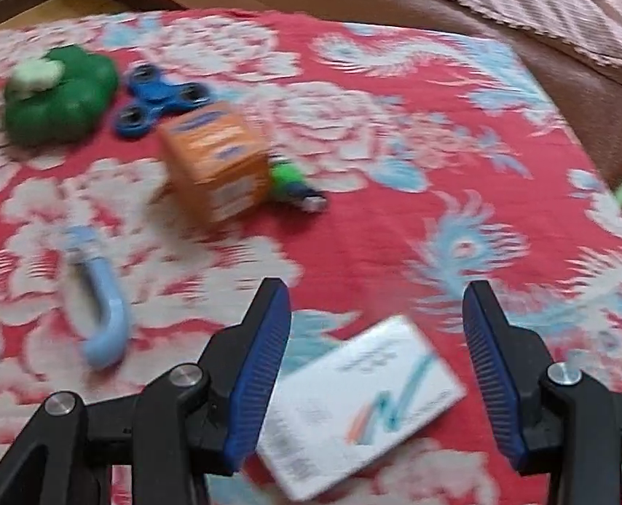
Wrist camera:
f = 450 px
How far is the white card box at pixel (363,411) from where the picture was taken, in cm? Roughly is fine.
18 cm.
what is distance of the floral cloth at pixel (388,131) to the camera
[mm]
305 mm.
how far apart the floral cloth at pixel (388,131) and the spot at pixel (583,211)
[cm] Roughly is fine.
16 cm.
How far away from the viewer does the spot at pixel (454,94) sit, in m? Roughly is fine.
0.34 m.
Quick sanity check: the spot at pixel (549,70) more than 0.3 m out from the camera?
Yes.
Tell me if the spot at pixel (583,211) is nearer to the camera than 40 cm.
Yes.
